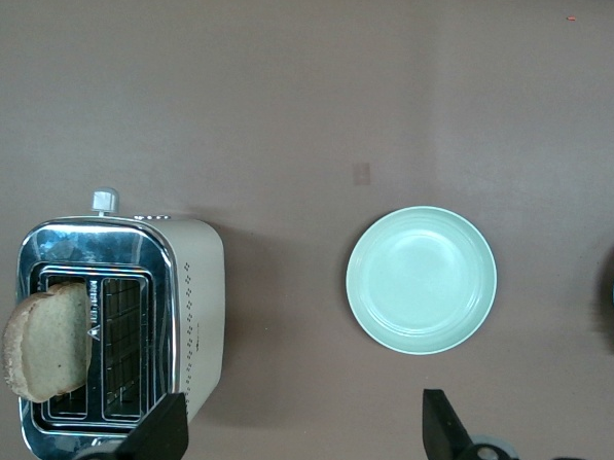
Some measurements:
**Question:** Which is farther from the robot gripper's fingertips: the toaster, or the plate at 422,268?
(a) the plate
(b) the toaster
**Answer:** (a)

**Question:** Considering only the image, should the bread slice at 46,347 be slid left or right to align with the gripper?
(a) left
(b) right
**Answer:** (b)

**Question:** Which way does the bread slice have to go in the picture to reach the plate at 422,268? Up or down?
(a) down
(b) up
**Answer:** (b)

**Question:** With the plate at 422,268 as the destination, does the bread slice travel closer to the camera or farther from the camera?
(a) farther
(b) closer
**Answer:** (a)

